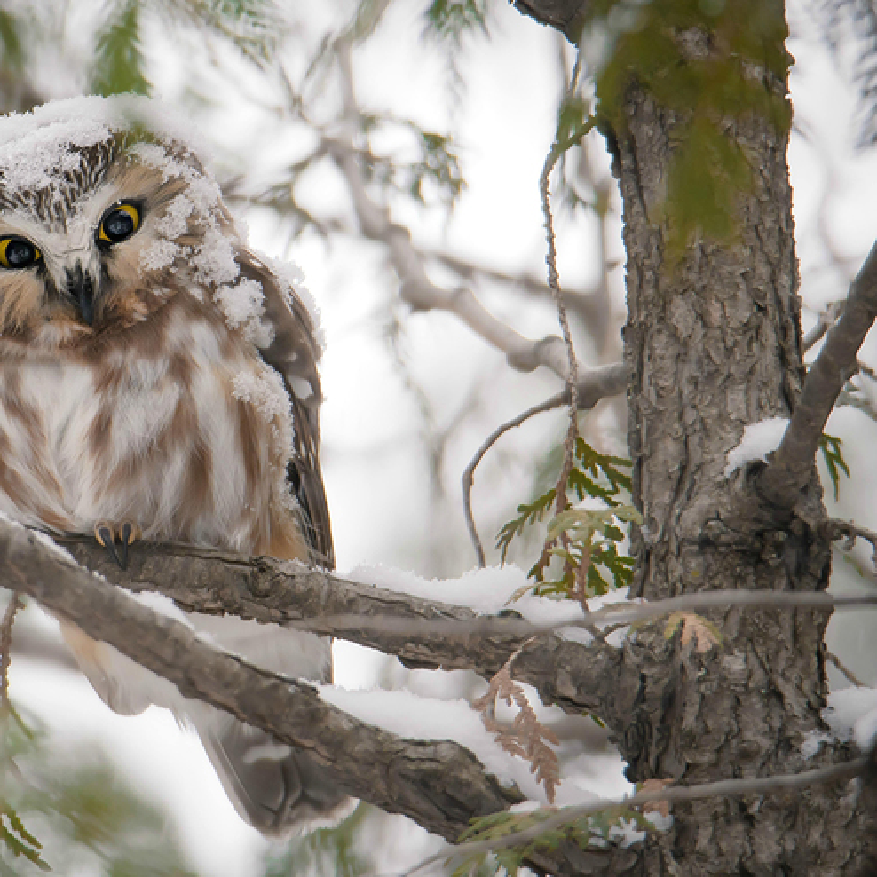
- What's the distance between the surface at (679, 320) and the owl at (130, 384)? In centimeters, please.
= 12.6
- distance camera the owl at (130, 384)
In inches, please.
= 12.8
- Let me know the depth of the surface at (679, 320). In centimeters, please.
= 27.2
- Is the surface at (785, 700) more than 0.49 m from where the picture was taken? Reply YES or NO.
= NO
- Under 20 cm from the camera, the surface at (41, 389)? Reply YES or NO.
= NO
